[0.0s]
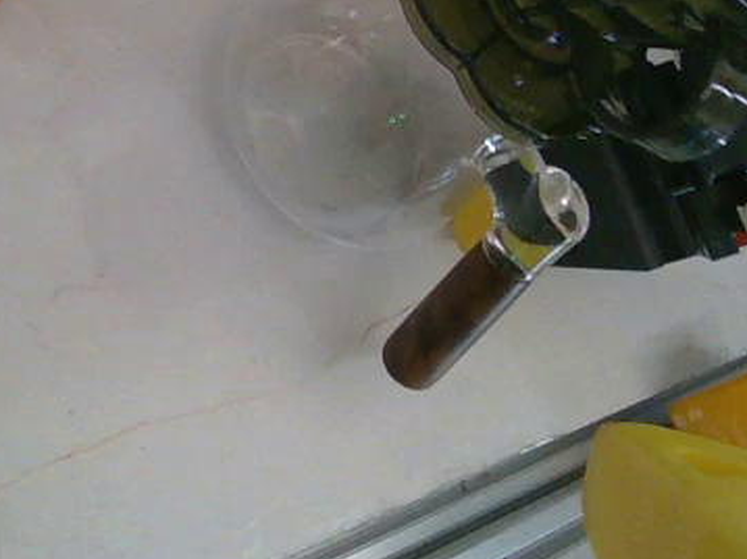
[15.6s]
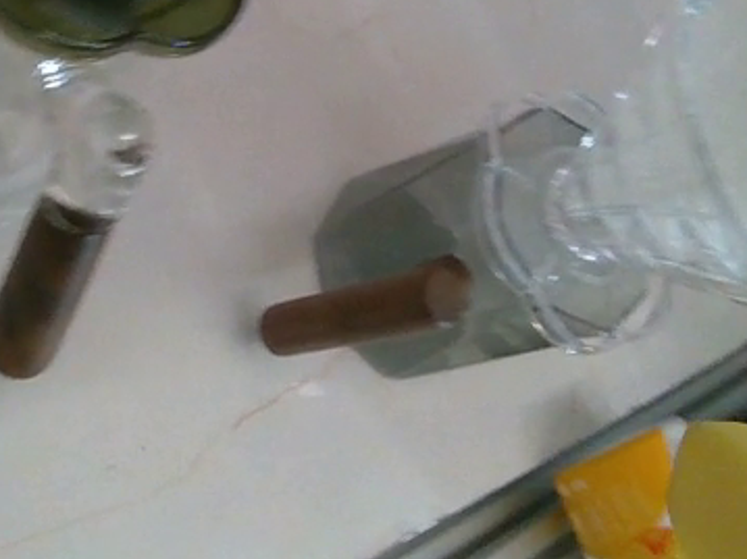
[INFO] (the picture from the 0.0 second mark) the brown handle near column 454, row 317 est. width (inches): 0.8
